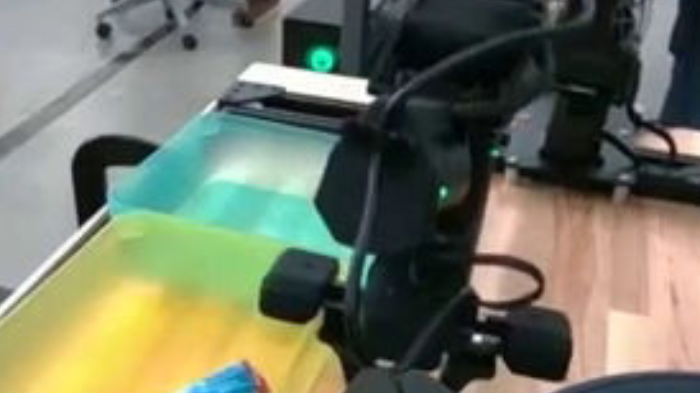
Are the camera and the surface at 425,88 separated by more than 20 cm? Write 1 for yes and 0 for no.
1
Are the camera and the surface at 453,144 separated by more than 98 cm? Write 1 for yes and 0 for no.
0
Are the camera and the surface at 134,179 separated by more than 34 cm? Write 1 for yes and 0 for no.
1
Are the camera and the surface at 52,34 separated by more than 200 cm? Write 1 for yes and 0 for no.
1
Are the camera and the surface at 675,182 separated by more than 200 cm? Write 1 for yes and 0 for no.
0
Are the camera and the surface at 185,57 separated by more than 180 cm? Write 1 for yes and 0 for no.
1
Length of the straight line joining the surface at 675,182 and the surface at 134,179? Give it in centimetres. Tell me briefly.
About 51.2 cm apart.
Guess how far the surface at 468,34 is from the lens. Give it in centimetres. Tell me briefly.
I'd estimate 44.0 cm.
